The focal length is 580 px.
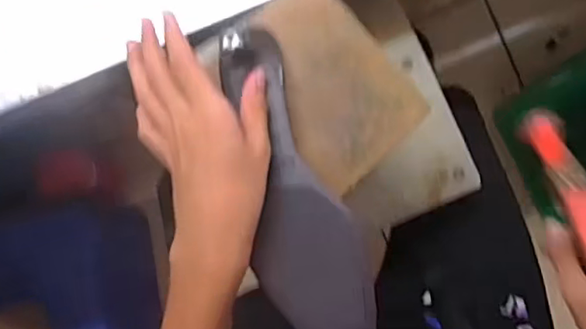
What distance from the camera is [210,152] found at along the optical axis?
381mm

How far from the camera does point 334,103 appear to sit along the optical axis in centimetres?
45.7

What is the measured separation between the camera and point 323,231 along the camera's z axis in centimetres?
41.2

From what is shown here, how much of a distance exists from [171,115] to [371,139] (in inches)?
6.18

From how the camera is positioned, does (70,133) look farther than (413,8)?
No

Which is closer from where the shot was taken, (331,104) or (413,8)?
(331,104)

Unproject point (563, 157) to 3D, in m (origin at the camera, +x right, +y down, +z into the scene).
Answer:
(0.205, -0.005, 0.444)

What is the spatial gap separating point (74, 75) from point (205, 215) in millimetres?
219

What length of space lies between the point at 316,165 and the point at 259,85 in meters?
0.076

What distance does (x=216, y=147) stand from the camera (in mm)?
382

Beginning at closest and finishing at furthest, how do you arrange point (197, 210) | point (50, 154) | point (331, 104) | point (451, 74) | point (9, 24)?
point (197, 210) < point (331, 104) < point (9, 24) < point (50, 154) < point (451, 74)

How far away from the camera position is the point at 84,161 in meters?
1.100

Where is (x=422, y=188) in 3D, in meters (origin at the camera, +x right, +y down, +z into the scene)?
(0.133, 0.024, 0.598)

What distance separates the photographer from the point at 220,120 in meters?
0.388

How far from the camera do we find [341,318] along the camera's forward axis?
40.5cm

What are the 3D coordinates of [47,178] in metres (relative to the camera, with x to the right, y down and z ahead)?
(-0.458, 0.026, 1.083)

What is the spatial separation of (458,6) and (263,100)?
99.6 centimetres

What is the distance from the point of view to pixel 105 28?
0.507 meters

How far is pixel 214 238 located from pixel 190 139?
0.068 metres

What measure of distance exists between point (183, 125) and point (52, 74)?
0.185m

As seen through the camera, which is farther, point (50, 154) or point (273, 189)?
point (50, 154)

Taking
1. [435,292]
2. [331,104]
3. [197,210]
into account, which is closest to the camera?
[197,210]

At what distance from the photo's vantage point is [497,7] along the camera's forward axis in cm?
131.7
